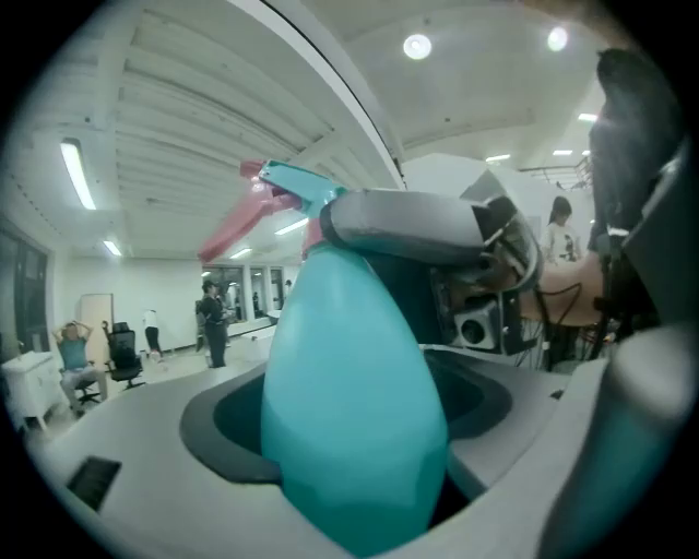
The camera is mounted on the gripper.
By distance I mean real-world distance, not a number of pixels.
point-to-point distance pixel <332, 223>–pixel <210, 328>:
3052mm.
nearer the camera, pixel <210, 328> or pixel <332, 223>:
Pixel <332, 223>.
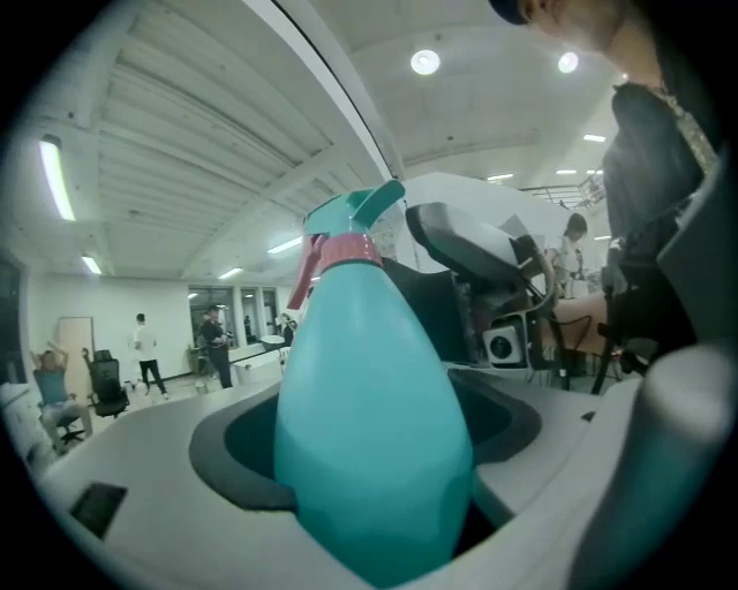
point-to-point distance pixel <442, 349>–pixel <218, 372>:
3306mm.
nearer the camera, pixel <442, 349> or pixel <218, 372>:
Pixel <442, 349>.
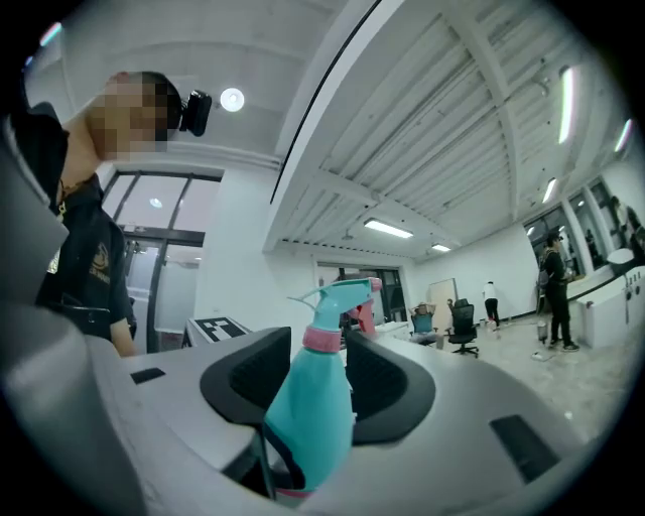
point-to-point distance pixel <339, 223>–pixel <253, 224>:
1669mm.
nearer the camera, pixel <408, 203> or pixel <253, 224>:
Pixel <408, 203>.
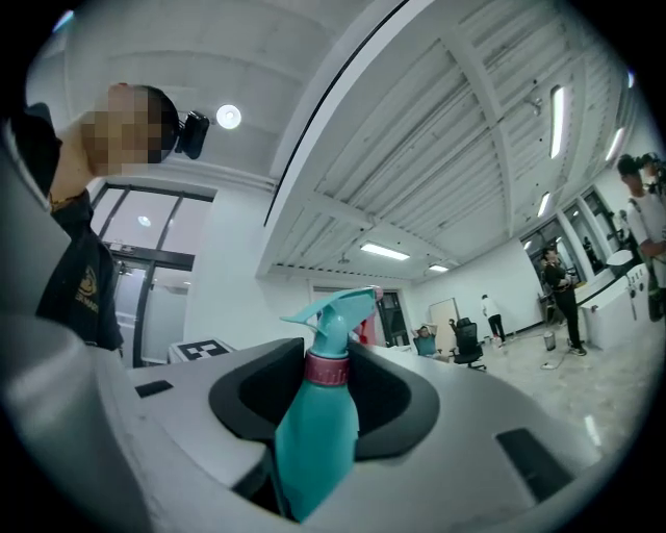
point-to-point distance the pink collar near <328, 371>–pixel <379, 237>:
2606mm.
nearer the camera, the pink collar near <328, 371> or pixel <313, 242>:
The pink collar near <328, 371>.
